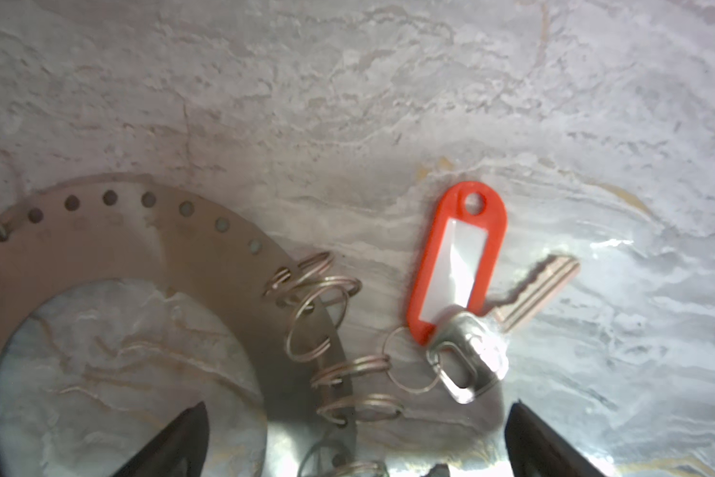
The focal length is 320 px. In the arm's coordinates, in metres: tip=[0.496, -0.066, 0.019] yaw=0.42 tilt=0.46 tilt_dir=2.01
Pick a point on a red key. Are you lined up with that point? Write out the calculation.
Red key: at (456, 258)
Spot straight below the gripper: (352, 412)
Error right in the image ≈ 0.031 m
Error up in the image ≈ 0.045 m
Image right, in the arm's axes = (cos(yaw), sin(yaw)) = (cos(0.42), sin(0.42)) = (0.913, 0.408)
Image up, in the arm's axes = (-sin(yaw), cos(yaw)) = (-0.408, 0.913)
Move = error right · image right + error up · image up = 0.031 · (0.913, 0.408) + 0.045 · (-0.408, 0.913) = (0.010, 0.054) m
New position = tip + move = (0.496, -0.066) + (0.010, 0.054) = (0.506, -0.012) m
Distance to move = √(0.010² + 0.054²) = 0.055 m
Lined up (within 0.02 m)? 0.055 ≥ 0.02, so no
